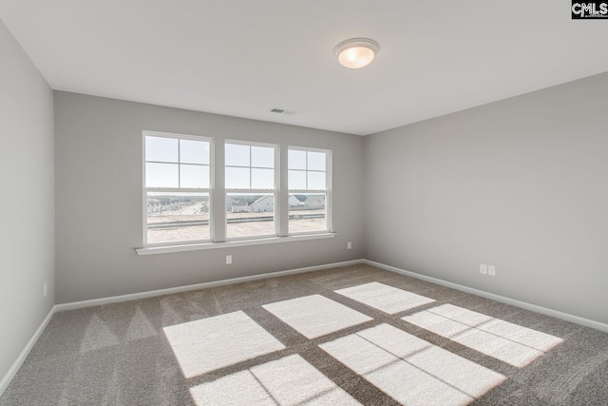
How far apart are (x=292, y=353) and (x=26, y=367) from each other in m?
2.00

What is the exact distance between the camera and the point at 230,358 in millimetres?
2348

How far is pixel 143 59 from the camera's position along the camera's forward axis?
254 centimetres

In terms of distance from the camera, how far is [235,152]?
4.43m

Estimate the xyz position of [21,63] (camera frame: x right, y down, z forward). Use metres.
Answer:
(-2.23, -1.10, 2.34)

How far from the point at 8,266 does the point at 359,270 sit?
14.2 ft

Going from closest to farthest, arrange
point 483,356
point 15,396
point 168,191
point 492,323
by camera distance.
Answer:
1. point 15,396
2. point 483,356
3. point 492,323
4. point 168,191

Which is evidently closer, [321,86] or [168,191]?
[321,86]

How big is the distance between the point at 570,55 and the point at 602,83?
2.31 ft

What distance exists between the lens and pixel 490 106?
367cm

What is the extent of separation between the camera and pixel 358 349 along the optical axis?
248 centimetres

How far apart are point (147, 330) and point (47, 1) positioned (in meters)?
2.65

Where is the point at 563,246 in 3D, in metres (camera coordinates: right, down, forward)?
(2.71, 0.46, 3.09)

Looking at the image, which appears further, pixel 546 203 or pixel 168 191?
pixel 168 191

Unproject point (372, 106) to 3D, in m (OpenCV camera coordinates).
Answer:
(0.89, -1.25, 3.81)

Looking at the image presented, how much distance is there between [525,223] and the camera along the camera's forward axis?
339 cm

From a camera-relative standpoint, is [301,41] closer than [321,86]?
Yes

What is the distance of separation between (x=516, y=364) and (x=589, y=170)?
2.05 m

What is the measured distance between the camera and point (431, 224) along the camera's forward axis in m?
4.45

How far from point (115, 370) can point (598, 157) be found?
459 cm

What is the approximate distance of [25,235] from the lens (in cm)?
240

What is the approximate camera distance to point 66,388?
6.52 ft

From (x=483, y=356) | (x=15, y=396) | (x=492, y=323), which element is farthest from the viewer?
(x=492, y=323)
